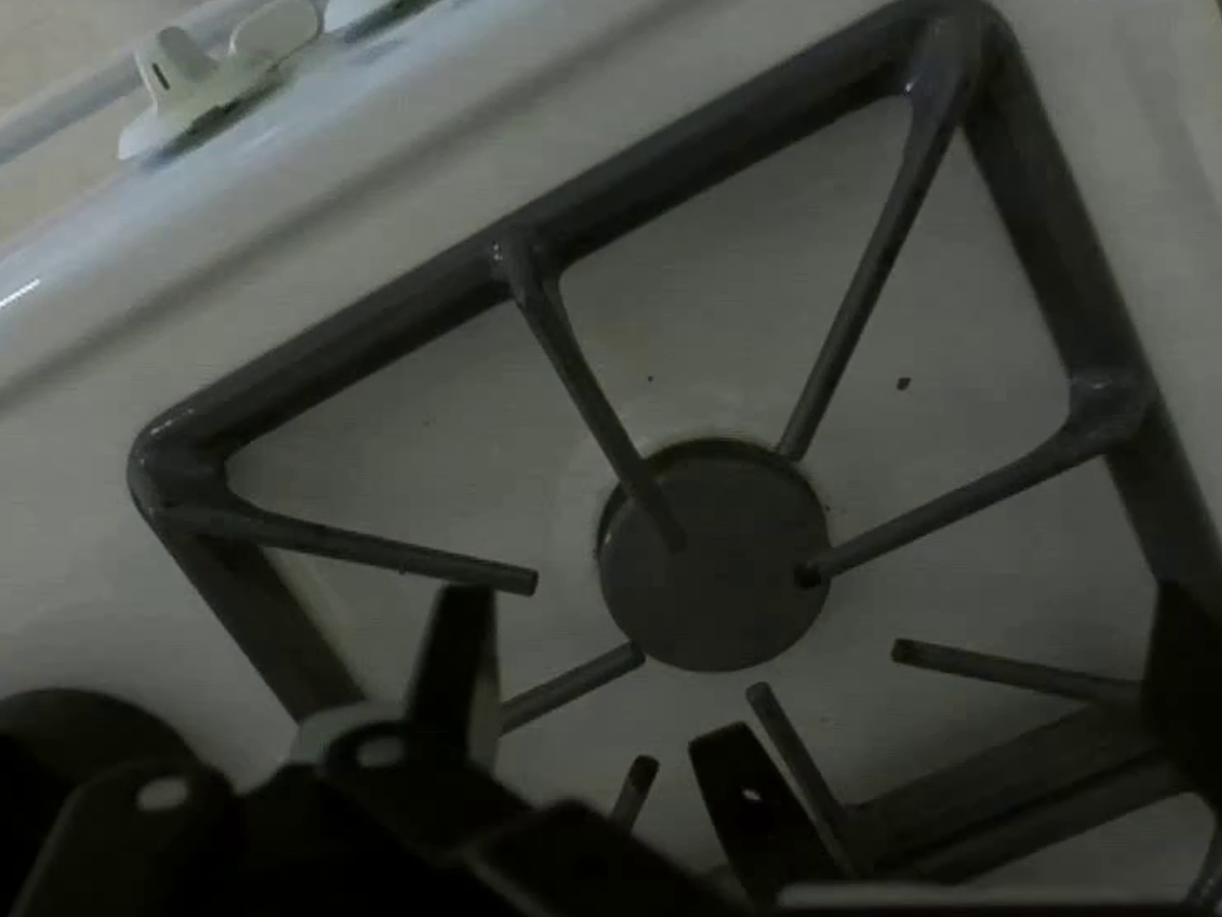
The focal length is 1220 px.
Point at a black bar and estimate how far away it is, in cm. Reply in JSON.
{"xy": [533, 287], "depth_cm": 30.2}
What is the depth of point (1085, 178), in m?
0.311
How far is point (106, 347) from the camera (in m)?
0.326
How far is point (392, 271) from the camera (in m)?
0.316
